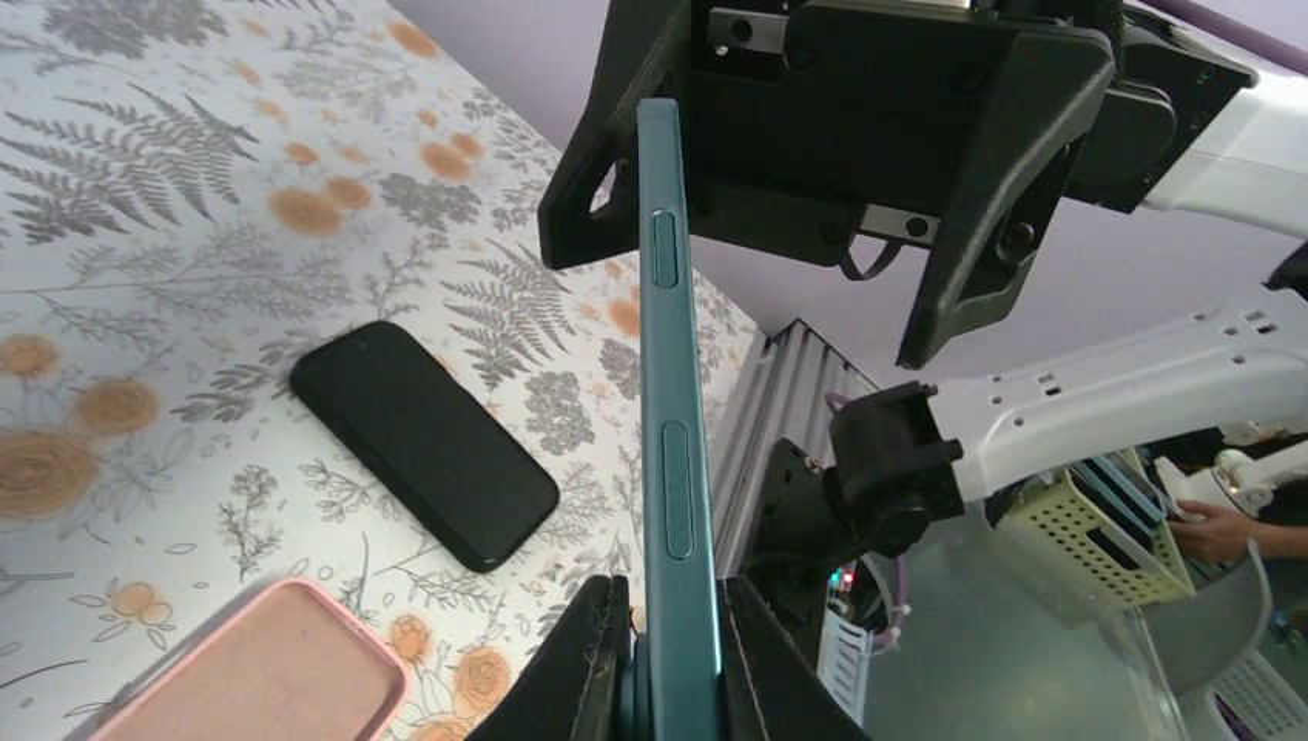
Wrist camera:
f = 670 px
What are the coordinates, in inches, of the phone in a camera-centered frame with axes x forward, y right, z up?
=> 14.1, -4.9, -1.6
